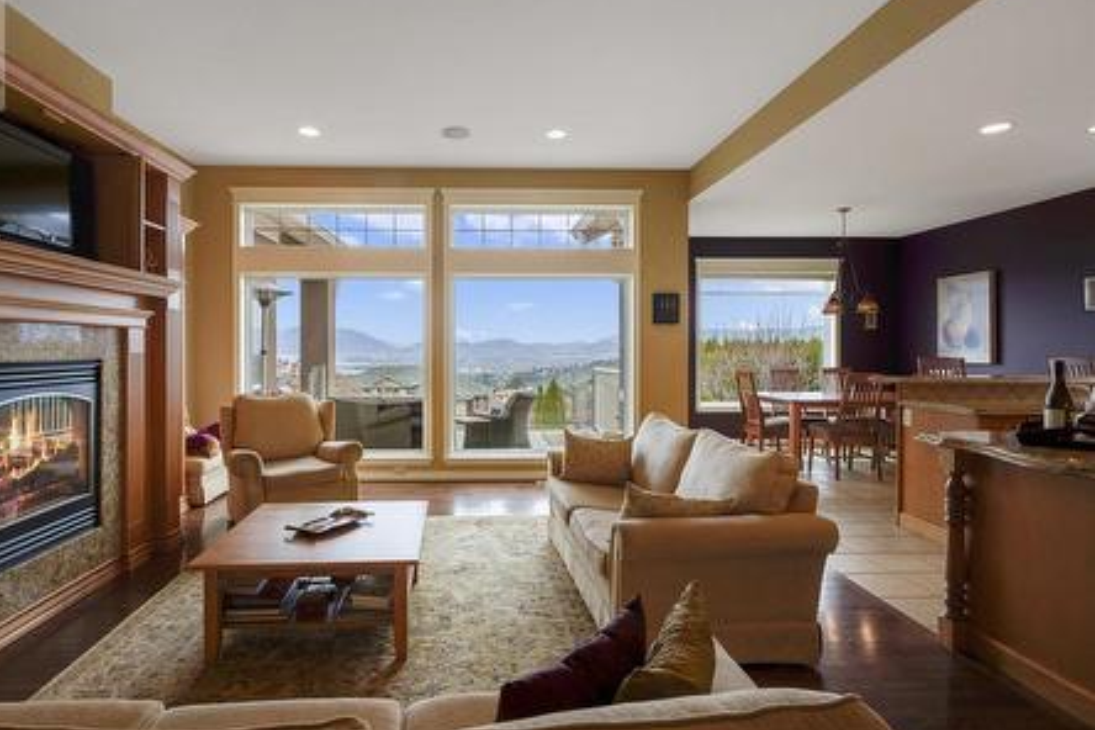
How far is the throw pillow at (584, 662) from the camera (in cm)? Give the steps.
Edges: (497, 721), (646, 624)
True size ≈ 30.5 cm
Apparent size = √((646 - 497)² + (721 - 624)²) = 178 px
Focal length ≈ 600 px
Depth = focal length × true size / apparent size = 600 × 30.5 / 178 = 102.8 cm
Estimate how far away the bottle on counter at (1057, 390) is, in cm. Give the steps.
Edges: (1058, 359), (1058, 429)
True size ≈ 28.5 cm
Apparent size = 429 - 359 = 70 px
Depth = focal length × true size / apparent size = 600 × 28.5 / 70 = 244.3 cm
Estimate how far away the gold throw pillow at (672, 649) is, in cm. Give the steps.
Edges: (699, 583), (618, 703)
True size ≈ 25.2 cm
Apparent size = √((699 - 618)² + (703 - 583)²) = 145 px
Depth = focal length × true size / apparent size = 600 × 25.2 / 145 = 104.3 cm
